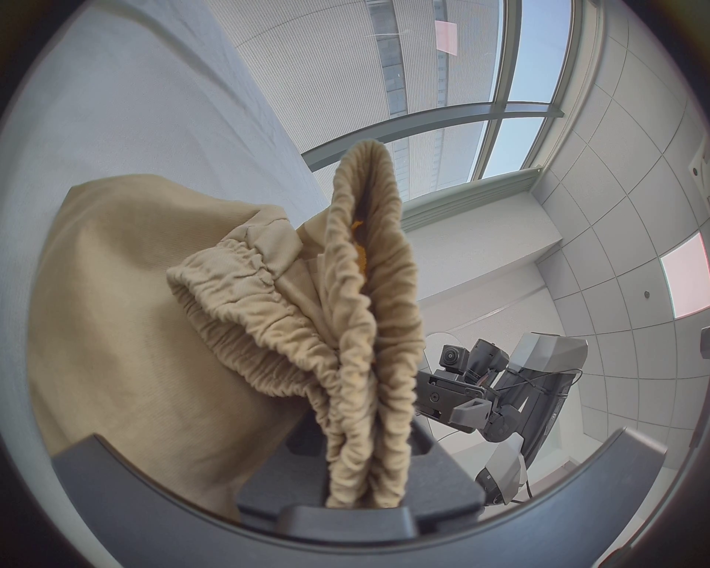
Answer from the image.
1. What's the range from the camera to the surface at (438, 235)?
1986 millimetres.
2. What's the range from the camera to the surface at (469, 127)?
1161 millimetres.
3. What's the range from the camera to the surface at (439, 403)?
180 millimetres.
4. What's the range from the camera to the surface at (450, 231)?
1968 millimetres.
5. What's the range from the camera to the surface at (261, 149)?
410 millimetres.
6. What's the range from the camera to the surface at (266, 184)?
385 millimetres.
